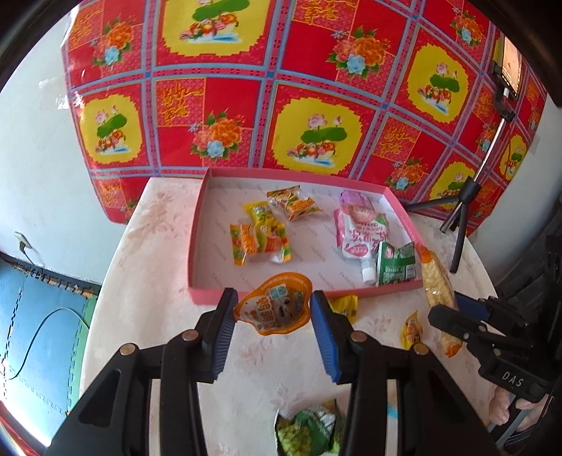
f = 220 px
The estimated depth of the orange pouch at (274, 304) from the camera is 4.1 in.
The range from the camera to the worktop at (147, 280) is 6.9 in.
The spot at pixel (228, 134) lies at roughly 9.5 in from the camera.
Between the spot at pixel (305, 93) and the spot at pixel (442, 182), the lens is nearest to the spot at pixel (305, 93).
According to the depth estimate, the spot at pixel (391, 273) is 8.0 in from the camera.
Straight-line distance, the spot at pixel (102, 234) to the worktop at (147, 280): 12.9 in.
